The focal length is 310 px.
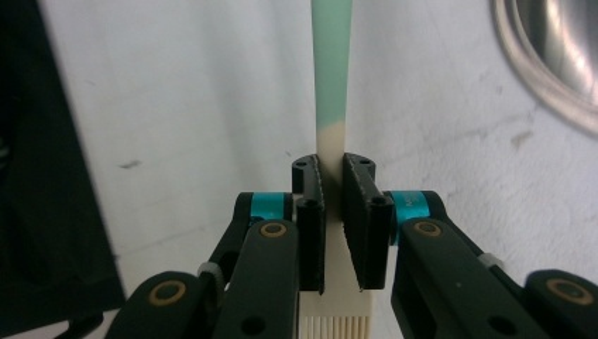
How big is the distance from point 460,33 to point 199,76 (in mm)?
132

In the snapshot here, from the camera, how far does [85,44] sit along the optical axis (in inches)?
6.59

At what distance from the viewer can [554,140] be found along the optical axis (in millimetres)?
140

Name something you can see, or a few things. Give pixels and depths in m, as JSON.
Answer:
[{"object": "basting brush", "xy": [332, 71], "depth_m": 0.096}]

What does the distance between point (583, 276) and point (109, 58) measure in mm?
255

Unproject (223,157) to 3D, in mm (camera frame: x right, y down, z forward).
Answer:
(-38, -6, 155)

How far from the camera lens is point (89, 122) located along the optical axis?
0.164 meters

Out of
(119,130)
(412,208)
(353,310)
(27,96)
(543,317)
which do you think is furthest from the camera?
(27,96)

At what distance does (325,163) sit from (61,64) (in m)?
0.162

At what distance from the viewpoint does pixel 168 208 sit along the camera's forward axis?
0.157 metres

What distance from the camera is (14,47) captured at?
0.964 ft

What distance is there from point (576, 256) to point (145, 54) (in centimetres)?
23.1

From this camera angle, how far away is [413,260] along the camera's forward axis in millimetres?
63

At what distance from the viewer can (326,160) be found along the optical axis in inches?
4.34

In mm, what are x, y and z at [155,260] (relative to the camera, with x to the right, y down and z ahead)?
(-73, 47, 155)

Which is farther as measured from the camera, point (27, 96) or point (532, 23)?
point (27, 96)

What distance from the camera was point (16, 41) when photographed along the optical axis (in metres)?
0.296

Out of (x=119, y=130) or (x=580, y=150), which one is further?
(x=119, y=130)
